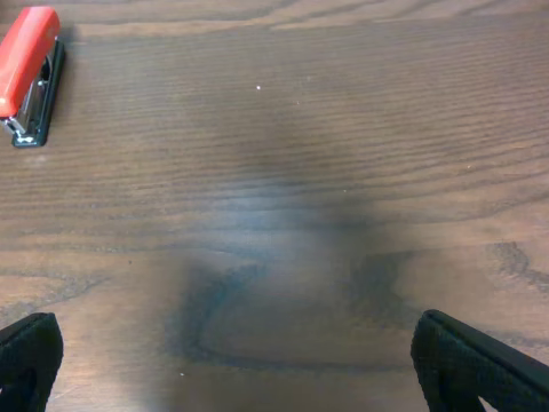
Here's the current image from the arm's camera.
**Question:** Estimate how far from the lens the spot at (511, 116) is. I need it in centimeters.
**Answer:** Around 25.1 centimeters.

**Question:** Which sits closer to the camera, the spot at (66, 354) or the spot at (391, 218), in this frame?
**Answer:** It's the spot at (66, 354).

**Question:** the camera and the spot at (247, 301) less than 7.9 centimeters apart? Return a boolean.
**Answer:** false

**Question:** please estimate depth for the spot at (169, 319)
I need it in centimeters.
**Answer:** About 17.5 centimeters.

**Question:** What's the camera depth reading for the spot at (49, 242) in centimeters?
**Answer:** About 18.7 centimeters.

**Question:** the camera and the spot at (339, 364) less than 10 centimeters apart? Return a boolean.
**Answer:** false

